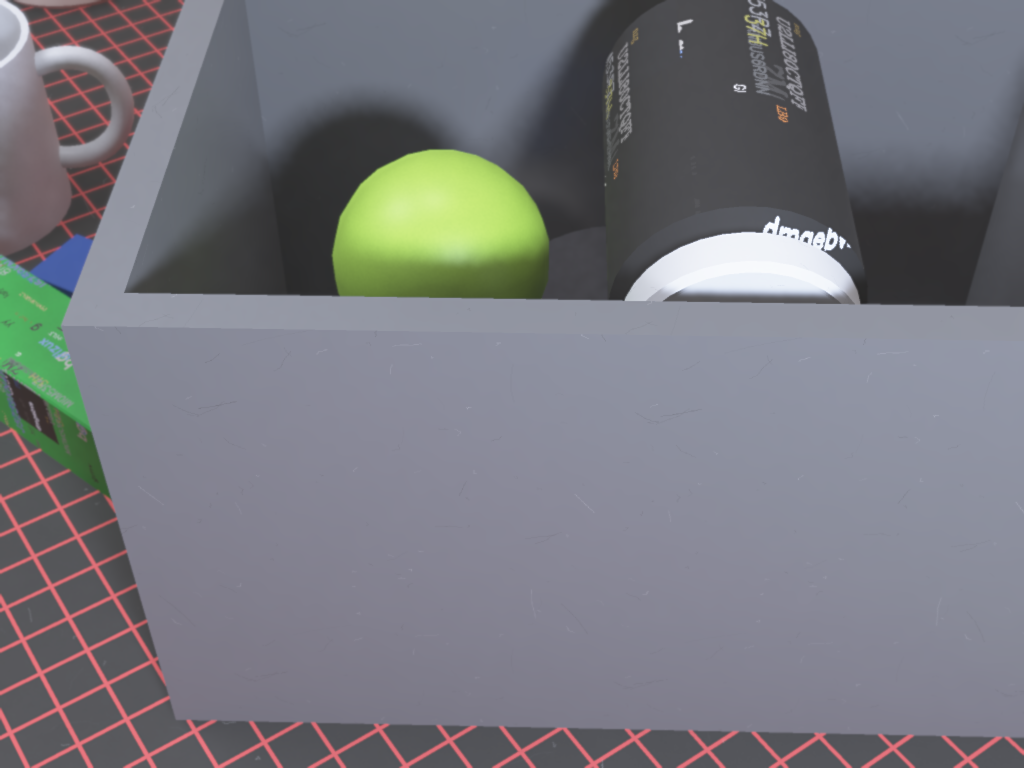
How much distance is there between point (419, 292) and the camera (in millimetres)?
406

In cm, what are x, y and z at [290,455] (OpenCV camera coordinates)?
(-5.8, 1.9, 37.5)

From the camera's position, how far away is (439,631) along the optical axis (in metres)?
0.43

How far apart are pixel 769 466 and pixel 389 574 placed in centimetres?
11.3

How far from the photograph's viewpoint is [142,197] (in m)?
0.38

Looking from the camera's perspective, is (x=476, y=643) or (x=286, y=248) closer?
(x=476, y=643)

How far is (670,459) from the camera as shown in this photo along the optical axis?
1.222 feet

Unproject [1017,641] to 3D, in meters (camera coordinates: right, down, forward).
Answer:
(0.149, 0.076, 0.423)

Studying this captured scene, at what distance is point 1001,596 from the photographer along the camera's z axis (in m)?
0.41

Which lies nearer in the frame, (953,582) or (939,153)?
(953,582)

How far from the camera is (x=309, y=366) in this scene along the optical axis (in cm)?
35.3

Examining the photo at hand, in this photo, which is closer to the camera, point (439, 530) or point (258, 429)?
point (258, 429)

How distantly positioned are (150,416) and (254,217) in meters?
0.16

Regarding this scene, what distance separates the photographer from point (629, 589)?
410 millimetres

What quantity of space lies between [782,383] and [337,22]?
0.23 m

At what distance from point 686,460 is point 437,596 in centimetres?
9.0

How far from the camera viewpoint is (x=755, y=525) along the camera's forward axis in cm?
39.0
